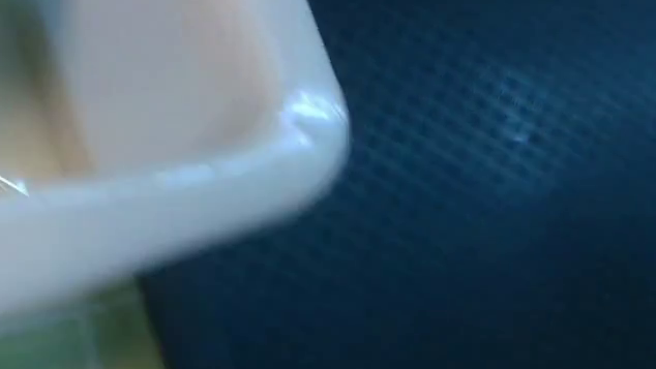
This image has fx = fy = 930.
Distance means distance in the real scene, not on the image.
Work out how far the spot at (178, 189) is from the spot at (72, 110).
About 12.7 centimetres

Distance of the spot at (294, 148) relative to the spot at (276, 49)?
About 2.7 centimetres

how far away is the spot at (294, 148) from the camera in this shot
About 23.5 centimetres

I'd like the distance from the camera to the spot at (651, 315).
About 45.1 centimetres

